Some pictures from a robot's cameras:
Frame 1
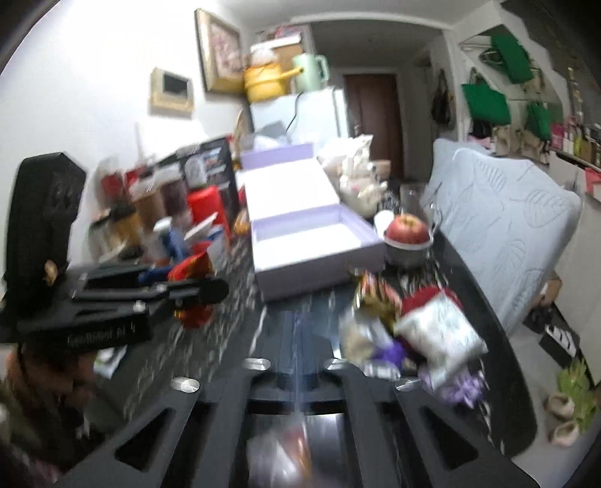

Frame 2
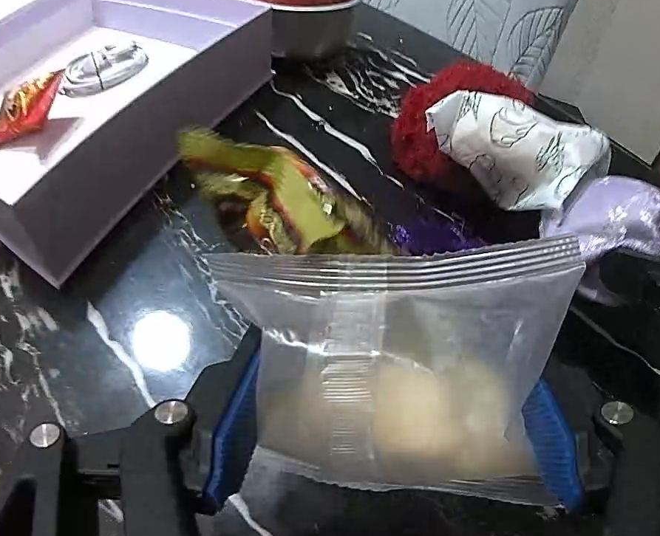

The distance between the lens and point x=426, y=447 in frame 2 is 9.1 cm.
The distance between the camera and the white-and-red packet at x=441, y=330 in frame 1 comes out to 18.5 cm.
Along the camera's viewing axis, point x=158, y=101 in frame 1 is 50.3 cm out.
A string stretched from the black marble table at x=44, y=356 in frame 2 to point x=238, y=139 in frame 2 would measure 17.2 cm.
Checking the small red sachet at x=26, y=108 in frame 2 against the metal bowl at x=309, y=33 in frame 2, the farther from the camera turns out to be the metal bowl.
